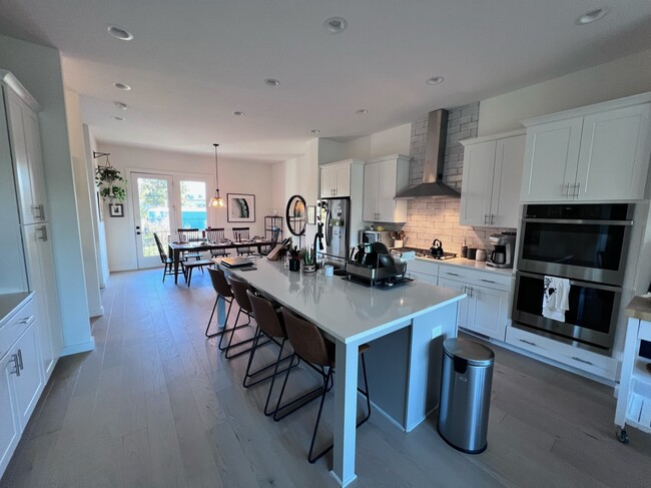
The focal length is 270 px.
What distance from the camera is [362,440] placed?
1.70m

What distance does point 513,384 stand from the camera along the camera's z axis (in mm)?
2271

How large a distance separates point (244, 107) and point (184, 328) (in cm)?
288

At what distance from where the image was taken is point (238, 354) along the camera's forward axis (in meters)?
2.67

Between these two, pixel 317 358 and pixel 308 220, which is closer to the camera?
pixel 317 358

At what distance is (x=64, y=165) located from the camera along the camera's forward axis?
2445 mm

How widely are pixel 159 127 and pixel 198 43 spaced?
2.88 metres

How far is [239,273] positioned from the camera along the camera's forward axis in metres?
2.49

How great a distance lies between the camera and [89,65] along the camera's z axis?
2531mm

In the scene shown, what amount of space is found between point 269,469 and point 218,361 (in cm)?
127

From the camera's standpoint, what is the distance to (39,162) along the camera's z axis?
230 cm

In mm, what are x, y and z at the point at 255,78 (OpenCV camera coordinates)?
(-708, -1681, 2719)

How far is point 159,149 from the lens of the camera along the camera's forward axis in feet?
20.2

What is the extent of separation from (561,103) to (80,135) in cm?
555

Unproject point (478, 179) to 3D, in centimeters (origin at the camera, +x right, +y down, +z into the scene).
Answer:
(176, -74, 309)

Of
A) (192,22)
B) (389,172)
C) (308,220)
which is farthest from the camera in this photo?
(308,220)

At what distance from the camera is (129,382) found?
7.32 feet

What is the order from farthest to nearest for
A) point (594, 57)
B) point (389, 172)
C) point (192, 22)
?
point (389, 172), point (594, 57), point (192, 22)

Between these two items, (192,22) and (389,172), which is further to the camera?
(389,172)

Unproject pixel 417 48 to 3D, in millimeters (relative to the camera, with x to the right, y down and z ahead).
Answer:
(747, -1591, 2178)

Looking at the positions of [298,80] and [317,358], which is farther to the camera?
[298,80]

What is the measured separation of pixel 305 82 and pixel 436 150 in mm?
1886

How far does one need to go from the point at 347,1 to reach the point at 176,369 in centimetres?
313
